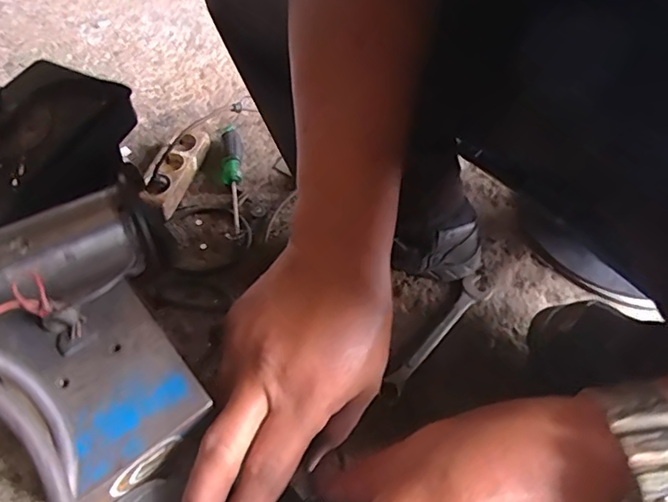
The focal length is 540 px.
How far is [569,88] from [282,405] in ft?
1.608

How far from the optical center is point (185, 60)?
932mm

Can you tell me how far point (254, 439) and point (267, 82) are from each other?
0.336m

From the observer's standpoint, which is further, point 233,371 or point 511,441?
point 233,371

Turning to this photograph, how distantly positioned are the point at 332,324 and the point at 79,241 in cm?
14.2

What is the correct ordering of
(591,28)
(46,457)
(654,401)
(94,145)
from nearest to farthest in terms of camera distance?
(46,457) < (654,401) < (94,145) < (591,28)

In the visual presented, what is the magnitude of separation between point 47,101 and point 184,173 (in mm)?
379

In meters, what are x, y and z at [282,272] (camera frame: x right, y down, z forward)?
(-0.030, 0.012, 0.305)

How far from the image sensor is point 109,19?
3.183 feet

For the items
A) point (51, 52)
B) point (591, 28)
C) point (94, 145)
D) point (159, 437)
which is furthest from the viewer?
point (51, 52)

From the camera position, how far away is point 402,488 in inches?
9.07

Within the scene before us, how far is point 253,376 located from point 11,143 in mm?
251

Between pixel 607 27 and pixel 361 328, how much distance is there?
0.465 metres

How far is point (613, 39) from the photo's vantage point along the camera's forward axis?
1.872 feet

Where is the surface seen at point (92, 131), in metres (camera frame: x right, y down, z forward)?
(-0.182, -0.090, 0.378)

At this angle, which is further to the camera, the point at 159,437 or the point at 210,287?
the point at 210,287

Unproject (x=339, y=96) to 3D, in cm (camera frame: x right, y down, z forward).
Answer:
(0.2, -9.5, 32.5)

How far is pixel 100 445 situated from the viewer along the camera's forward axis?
0.256 meters

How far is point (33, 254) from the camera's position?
0.261m

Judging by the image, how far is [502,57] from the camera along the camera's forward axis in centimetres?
57.5

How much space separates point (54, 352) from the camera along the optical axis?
0.280 metres

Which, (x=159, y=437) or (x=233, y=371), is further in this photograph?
(x=233, y=371)

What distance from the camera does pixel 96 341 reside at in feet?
0.925
